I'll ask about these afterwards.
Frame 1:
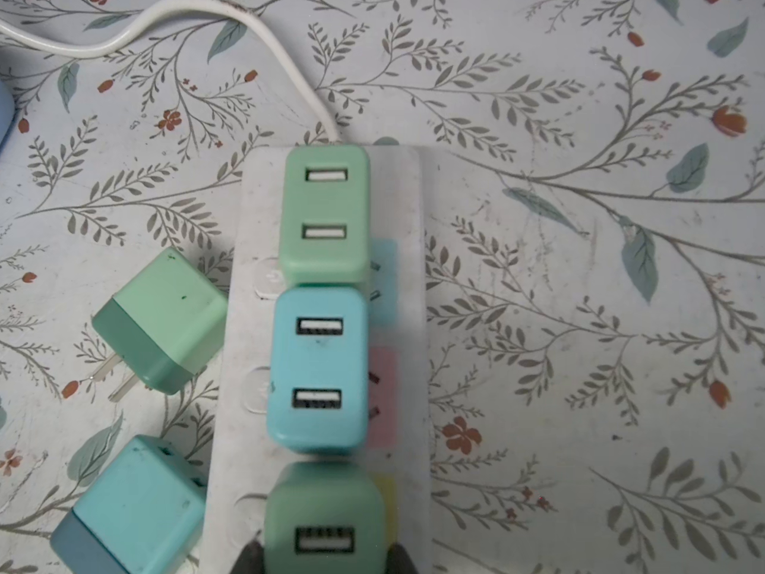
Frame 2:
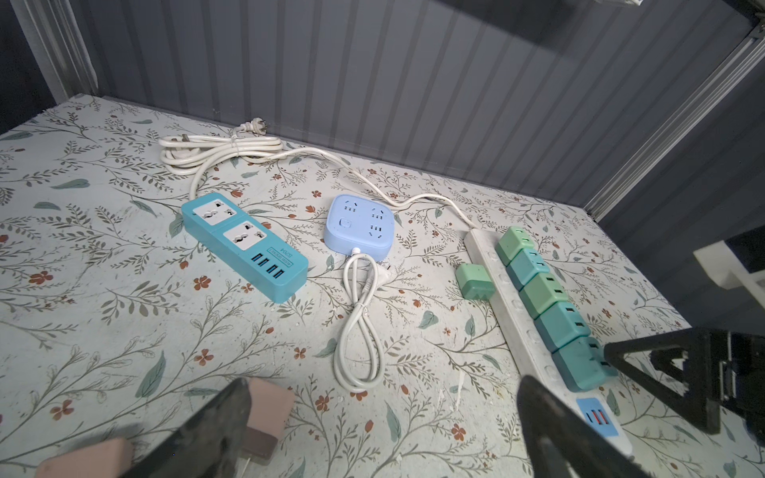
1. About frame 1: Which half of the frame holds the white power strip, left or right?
Left
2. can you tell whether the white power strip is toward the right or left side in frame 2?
Right
